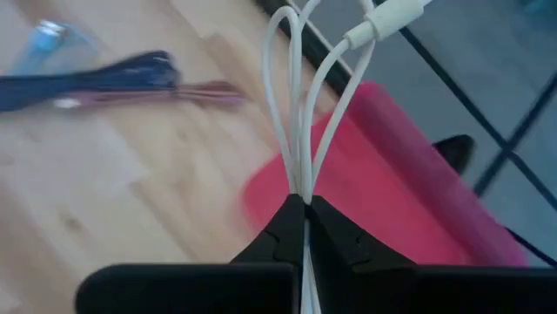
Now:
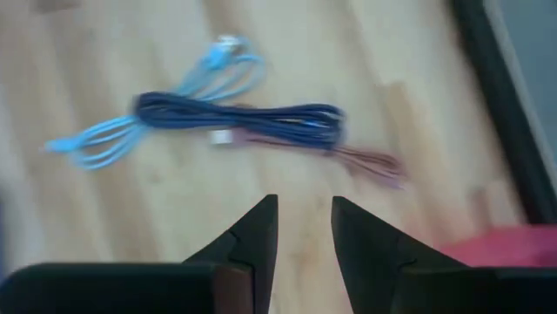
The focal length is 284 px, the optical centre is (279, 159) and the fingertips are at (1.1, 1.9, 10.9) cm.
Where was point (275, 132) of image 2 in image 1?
[117, 83]
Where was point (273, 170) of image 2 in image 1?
[132, 122]
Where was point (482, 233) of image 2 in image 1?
[318, 120]
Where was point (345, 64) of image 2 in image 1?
[166, 27]
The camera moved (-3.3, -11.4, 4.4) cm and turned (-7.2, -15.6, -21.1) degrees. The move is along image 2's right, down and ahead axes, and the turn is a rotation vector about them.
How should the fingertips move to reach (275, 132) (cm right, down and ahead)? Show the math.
In image 1: (117, 83)
Lens distortion: small
Without the rotation = (117, 83) rotated by (7.2, 15.6, 21.1) degrees = (242, 15)
Parallax in y = 15 − 132 = -117 px
Pixels from centre = 15 − 159 = -144 px
Depth = (focal length × move down − pixels from centre × move ahead) / parallax = (284 × (-11.4) − (-144) × 4.4) / (-117) = (-3237.6 − (-633.6)) / (-117) = -2604 / (-117) = 22.3 cm
Right of the camera = (x − centre x) × depth / focal length = (275 − 279) × 22.3 / 284 = -0.3 cm
Down from the camera = (y − centre y) × depth / focal length = (132 − 159) × 22.3 / 284 = -2.1 cm
From the fingertips = (right, down, depth) − fingertips = (-0.3, -2.1, 22.3) − (1.1, 1.9, 10.9) = (-1.4, -4.0, 11.4) cm
Between the fingers? no
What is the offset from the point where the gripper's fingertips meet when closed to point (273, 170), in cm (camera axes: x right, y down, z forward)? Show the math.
In image 1: (132, 122)
Lens distortion: small
Without the rotation = (132, 122) rotated by (7.2, 15.6, 21.1) degrees = (243, 56)
Parallax in y = 56 − 170 = -114 px
Pixels from centre = 56 − 159 = -103 px
Depth = (focal length × move down − pixels from centre × move ahead) / parallax = (284 × (-11.4) − (-103) × 4.4) / (-114) = (-3237.6 − (-453.2)) / (-114) = -2784.4 / (-114) = 24.4 cm
Right of the camera = (x − centre x) × depth / focal length = (273 − 279) × 24.4 / 284 = -0.5 cm
Down from the camera = (y − centre y) × depth / focal length = (170 − 159) × 24.4 / 284 = 0.9 cm
From the fingertips = (right, down, depth) − fingertips = (-0.5, 0.9, 24.4) − (1.1, 1.9, 10.9) = (-1.6, -1.0, 13.5) cm
Between the fingers? no
